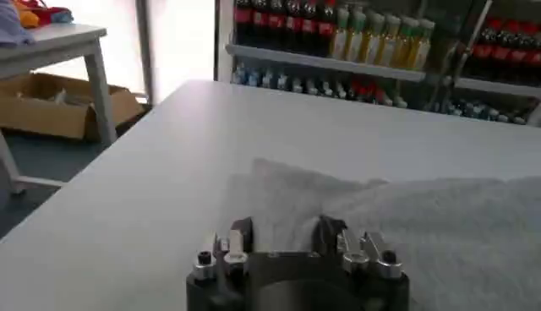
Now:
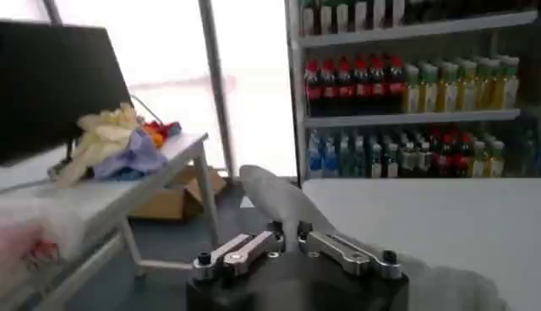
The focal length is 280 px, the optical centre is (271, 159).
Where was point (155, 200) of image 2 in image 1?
[50, 115]
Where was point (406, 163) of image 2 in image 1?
hidden
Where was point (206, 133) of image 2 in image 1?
[104, 30]
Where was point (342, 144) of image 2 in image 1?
[265, 80]
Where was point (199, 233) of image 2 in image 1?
hidden
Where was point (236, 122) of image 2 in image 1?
[160, 43]
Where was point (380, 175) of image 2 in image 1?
hidden
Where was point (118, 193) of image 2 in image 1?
out of view
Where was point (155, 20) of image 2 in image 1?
out of view
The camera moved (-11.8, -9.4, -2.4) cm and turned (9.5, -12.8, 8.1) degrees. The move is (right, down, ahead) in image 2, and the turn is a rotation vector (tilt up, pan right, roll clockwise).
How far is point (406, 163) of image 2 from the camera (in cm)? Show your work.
In image 1: hidden, so can't triangulate
Depth by eye ≈ 130.3 cm
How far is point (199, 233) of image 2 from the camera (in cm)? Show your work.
In image 1: hidden, so can't triangulate
Depth by eye ≈ 176.5 cm
